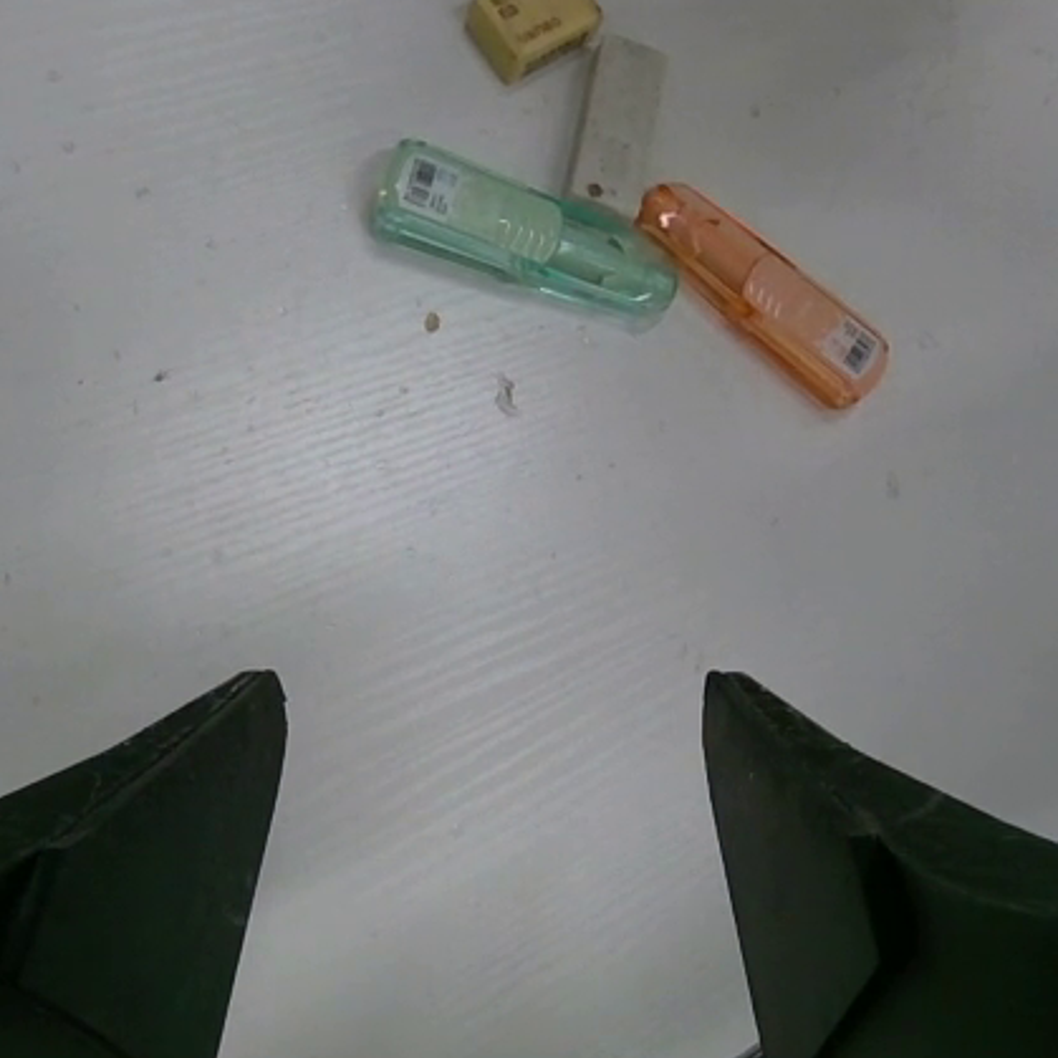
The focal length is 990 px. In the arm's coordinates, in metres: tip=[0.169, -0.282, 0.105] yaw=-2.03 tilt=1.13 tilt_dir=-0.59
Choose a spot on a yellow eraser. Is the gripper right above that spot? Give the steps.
Yellow eraser: pixel (536, 16)
Where the gripper would land: (390, 736)
Offset right in the picture ≈ 0.032 m
Offset up in the picture ≈ 0.198 m
Picture right, in the arm's axes = (cos(yaw), sin(yaw)) = (cos(-2.03), sin(-2.03)) = (-0.443, -0.896)
Picture up, in the arm's axes = (-sin(yaw), cos(yaw)) = (0.896, -0.443)
Move = offset right × picture right + offset up × picture up = 0.032 × (-0.443, -0.896) + 0.198 × (0.896, -0.443) = (0.163, -0.116) m
Goal = tip + move = (0.169, -0.282) + (0.163, -0.116) = (0.332, -0.398) m
Length of the move = √(0.163² + (-0.116)²) = 0.200 m
Lined up (within 0.02 m)? 0.200 ≥ 0.02, so no
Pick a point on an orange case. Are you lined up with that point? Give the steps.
Orange case: pixel (829, 349)
Where the gripper would land: (390, 736)
Offset right in the picture ≈ 0.119 m
Offset up in the picture ≈ 0.110 m
Picture right, in the arm's axes = (cos(yaw), sin(yaw)) = (cos(-2.03), sin(-2.03)) = (-0.443, -0.896)
Picture up, in the arm's axes = (-sin(yaw), cos(yaw)) = (0.896, -0.443)
Move = offset right × picture right + offset up × picture up = 0.119 × (-0.443, -0.896) + 0.110 × (0.896, -0.443) = (0.046, -0.155) m
Goal = tip + move = (0.169, -0.282) + (0.046, -0.155) = (0.215, -0.437) m
Length of the move = √(0.046² + (-0.155)²) = 0.162 m
Lined up (within 0.02 m)? 0.162 ≥ 0.02, so no
